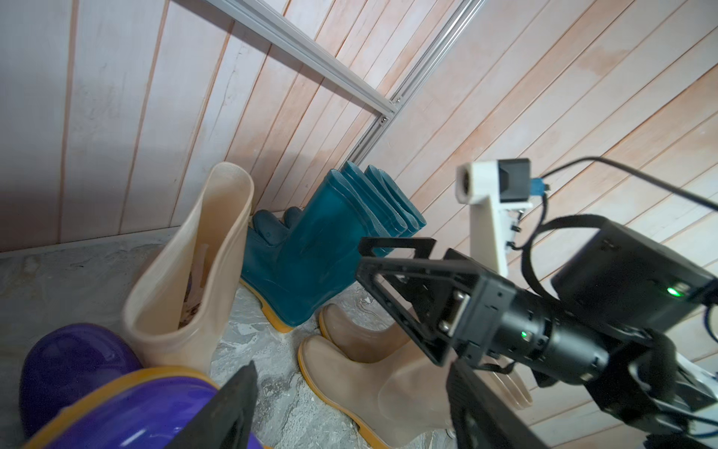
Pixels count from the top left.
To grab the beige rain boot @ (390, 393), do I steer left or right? right
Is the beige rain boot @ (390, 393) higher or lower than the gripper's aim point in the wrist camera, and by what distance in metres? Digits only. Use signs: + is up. -0.309
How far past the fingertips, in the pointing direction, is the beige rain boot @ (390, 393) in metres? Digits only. 0.183
